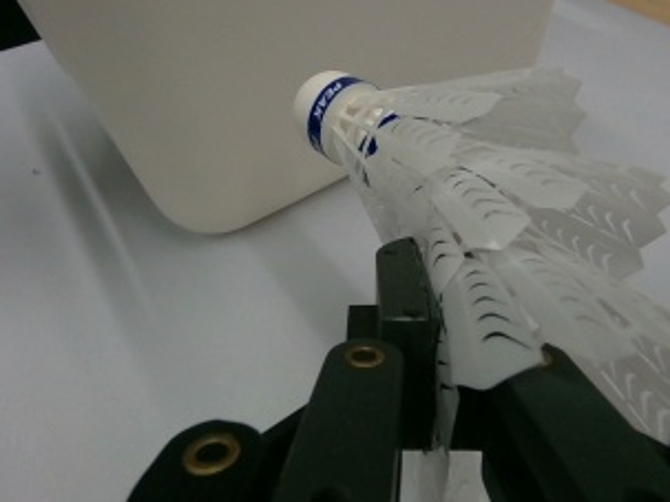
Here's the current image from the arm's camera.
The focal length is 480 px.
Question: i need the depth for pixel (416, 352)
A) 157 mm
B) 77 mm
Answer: B

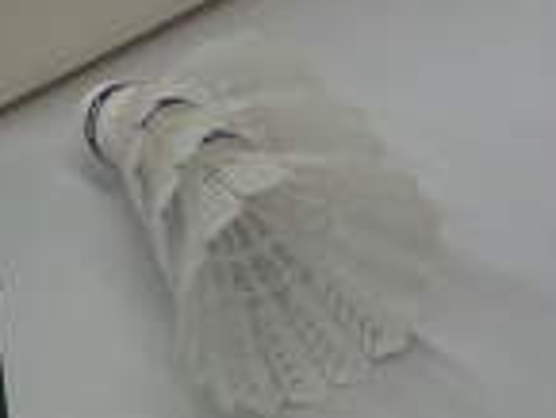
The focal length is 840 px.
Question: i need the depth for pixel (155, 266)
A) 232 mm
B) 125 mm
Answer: A

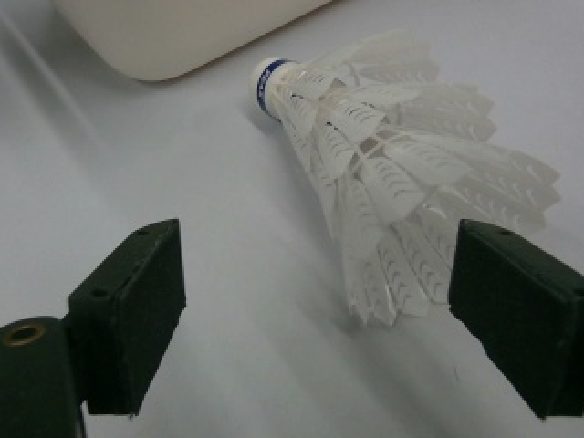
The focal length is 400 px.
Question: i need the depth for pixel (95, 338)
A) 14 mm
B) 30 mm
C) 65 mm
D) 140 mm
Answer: C

